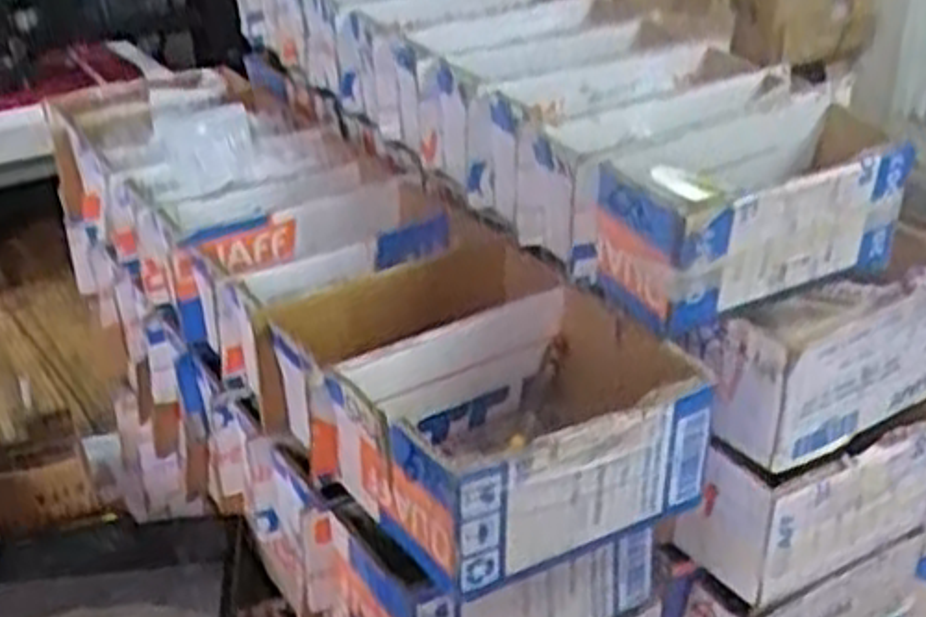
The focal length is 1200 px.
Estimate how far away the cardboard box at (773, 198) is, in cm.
62.1
